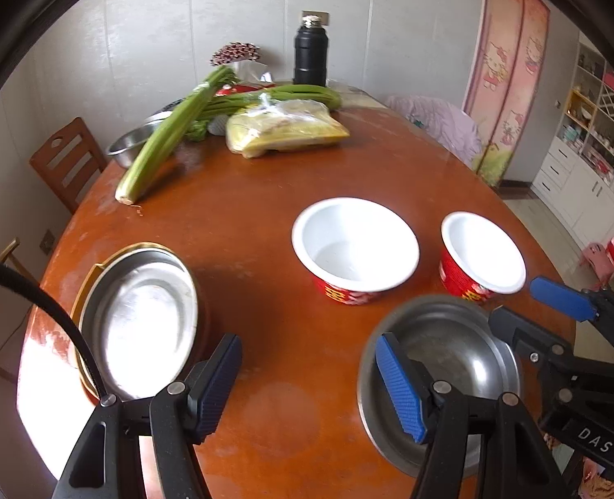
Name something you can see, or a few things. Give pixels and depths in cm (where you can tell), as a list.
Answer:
- stacked plates (138, 322): 17.9 cm
- yellow bag (285, 128): 39.8 cm
- black flask (311, 52)
- steel bowl (449, 354): 18.6 cm

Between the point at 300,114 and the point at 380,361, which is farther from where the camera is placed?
the point at 300,114

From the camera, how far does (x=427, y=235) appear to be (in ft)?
0.966

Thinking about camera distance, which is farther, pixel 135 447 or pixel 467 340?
pixel 467 340

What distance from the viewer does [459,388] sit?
16.5 cm

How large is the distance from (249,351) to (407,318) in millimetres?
131

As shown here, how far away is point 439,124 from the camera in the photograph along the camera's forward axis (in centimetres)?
110.3

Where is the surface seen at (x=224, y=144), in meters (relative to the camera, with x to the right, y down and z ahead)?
(-0.169, -0.218, 0.467)

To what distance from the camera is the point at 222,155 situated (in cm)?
43.3

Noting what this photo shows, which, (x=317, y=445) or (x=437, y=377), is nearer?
(x=317, y=445)

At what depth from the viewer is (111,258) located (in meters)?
0.192

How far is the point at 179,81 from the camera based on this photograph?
0.822 meters

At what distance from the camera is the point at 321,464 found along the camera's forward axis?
0.132 metres

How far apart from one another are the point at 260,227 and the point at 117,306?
185 mm

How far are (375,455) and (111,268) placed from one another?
0.283m

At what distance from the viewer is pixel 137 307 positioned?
0.187 meters

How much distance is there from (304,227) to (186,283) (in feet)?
0.368

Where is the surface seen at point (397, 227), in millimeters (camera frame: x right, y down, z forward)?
(86, -22, 227)
